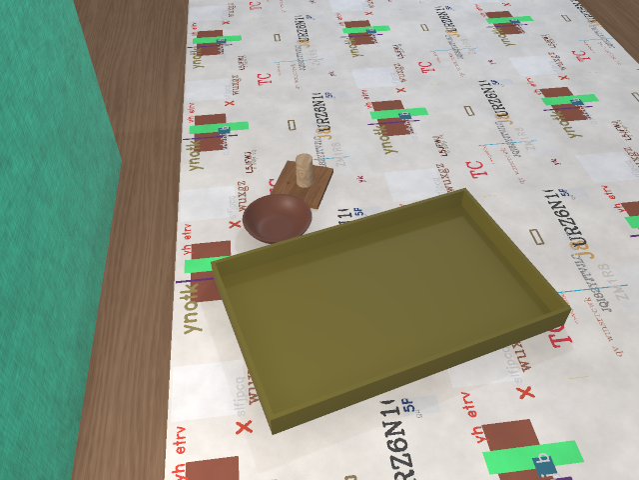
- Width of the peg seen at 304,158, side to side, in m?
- 0.025 meters
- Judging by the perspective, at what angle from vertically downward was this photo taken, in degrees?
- 44°
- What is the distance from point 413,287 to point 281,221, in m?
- 0.215 meters
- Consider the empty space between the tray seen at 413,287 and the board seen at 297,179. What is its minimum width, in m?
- 0.071 meters
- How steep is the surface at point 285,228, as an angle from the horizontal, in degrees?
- 0°
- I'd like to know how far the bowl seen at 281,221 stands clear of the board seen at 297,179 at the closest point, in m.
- 0.015 meters
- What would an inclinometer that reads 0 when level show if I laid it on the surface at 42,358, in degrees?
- 90°
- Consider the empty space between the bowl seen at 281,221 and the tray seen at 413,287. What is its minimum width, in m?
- 0.005 meters
